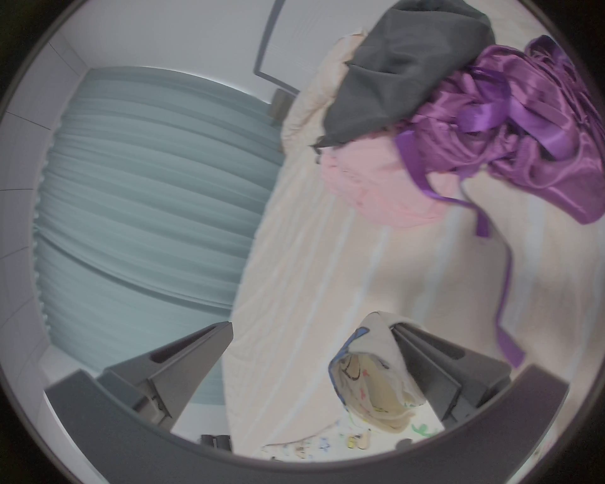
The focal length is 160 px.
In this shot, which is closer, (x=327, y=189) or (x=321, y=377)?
(x=321, y=377)

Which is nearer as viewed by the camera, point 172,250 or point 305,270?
point 305,270

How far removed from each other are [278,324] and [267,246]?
347 millimetres

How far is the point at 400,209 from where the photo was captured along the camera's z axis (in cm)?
15.8

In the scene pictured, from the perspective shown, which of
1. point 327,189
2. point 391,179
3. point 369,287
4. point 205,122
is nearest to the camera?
point 391,179

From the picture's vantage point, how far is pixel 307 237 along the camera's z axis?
37.0 cm

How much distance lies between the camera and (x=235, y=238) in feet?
3.934

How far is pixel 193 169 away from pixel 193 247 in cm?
57.2

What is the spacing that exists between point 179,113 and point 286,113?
2.844 feet

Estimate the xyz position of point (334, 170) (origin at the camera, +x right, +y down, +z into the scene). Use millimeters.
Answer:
(58, -128, 274)

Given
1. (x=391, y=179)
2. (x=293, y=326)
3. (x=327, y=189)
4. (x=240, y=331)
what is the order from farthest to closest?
(x=240, y=331) → (x=327, y=189) → (x=293, y=326) → (x=391, y=179)

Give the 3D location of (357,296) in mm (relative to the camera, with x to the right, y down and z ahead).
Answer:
(71, 69, 196)

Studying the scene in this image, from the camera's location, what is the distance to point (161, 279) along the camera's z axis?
101.4 centimetres

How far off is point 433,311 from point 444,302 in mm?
13

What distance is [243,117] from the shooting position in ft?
3.618

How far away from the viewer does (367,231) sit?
8.47 inches

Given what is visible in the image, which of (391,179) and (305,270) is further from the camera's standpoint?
(305,270)

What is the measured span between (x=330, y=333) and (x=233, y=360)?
738 mm

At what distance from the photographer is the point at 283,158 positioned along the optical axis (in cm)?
130.7

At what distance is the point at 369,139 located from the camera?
0.515ft

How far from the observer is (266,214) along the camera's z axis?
86.7 cm

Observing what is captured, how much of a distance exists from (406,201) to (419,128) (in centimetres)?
7.3

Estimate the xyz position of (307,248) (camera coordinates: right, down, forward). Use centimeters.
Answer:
(1.2, 1.3, 35.1)
